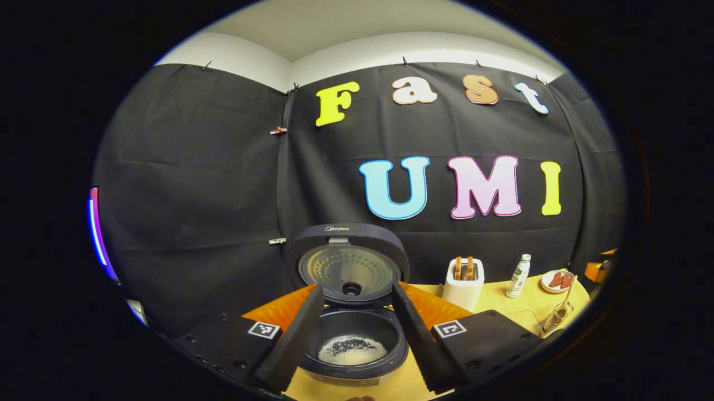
(1) Tell me which of pixel x=274, y=179 and pixel x=245, y=282 sits nearer to the lens.
Solution: Pixel x=245, y=282
(2) Can you tell how far pixel x=269, y=244 is from the camera?
Solution: 88.4 cm
(3) Nearer to camera: pixel x=274, y=118, or pixel x=454, y=192?
Solution: Pixel x=454, y=192
(4) How long would a straight line from pixel x=274, y=179 to pixel x=327, y=132 be?
Solution: 43.8 cm
